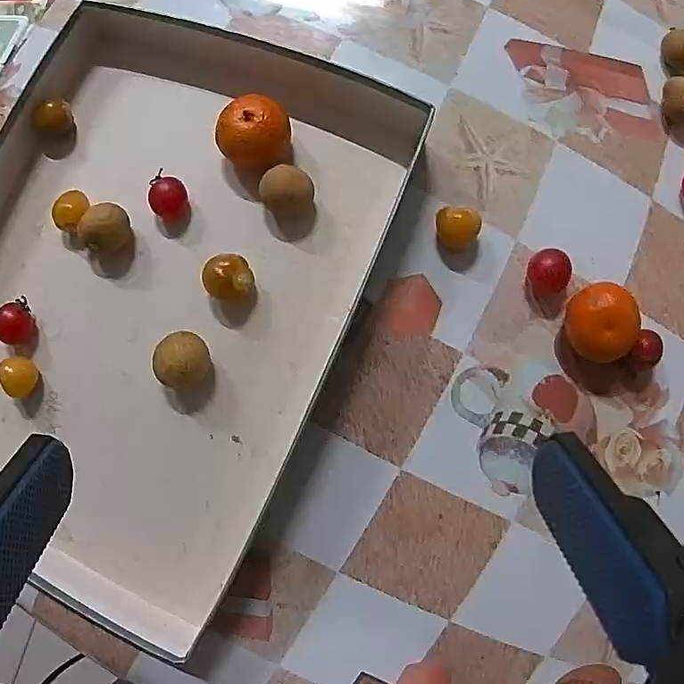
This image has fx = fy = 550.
From where the picture was taken, the small orange at (604, 316) is about 22.3 cm away.
Side to side, the width of the brown fruit at (181, 361) is about 2.7 cm.
